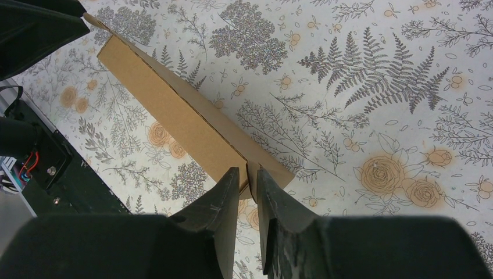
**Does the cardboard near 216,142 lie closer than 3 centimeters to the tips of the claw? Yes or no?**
no

